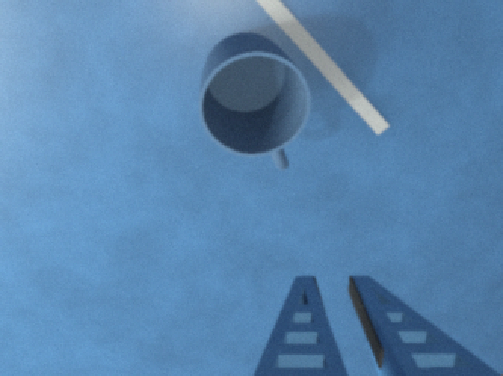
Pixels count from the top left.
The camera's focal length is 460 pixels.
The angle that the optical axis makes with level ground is 57 degrees.
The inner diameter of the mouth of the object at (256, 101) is 7.5 cm.
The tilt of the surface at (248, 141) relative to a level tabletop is 88 degrees.
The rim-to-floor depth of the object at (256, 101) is 7.1 cm.
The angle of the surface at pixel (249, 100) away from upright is 90 degrees.
